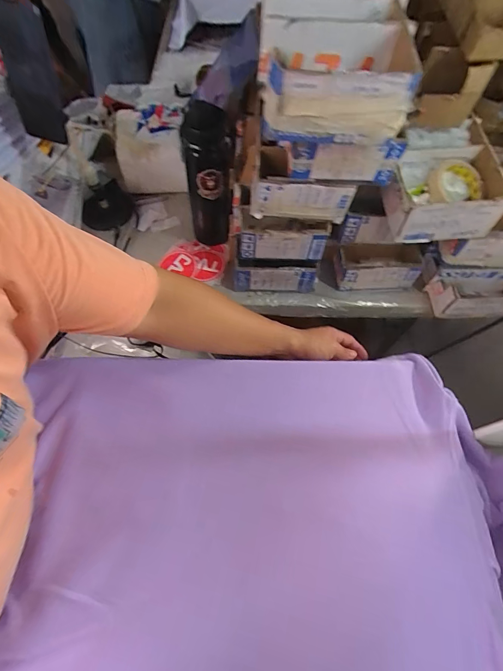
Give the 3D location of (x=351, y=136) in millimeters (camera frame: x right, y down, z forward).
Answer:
(118, -237, 412)

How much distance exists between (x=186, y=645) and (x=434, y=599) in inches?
10.41

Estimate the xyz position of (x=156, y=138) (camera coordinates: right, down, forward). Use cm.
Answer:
(-20.0, -41.3, 72.8)

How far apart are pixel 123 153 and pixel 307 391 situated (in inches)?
25.17

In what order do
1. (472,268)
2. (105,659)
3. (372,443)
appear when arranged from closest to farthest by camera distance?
(105,659) → (372,443) → (472,268)

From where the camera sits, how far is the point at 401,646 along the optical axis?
35.3 centimetres

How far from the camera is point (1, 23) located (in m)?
0.44

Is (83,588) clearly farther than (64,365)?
No

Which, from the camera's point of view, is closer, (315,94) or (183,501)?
(315,94)

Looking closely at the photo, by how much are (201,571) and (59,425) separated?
250 mm

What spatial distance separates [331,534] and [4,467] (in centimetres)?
34.4

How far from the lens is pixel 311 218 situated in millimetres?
578

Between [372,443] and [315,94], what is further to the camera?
[372,443]

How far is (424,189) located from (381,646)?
613mm

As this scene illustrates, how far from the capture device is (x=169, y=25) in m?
1.20

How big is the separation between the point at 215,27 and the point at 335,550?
4.728 feet

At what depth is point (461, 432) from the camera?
18.78 inches

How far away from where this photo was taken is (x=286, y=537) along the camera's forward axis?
402 millimetres

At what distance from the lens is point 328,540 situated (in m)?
0.40

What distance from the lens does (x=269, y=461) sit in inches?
17.21

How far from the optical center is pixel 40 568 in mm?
373

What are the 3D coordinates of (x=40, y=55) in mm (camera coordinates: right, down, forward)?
(-288, -381, 473)

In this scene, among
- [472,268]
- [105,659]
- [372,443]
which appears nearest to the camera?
[105,659]
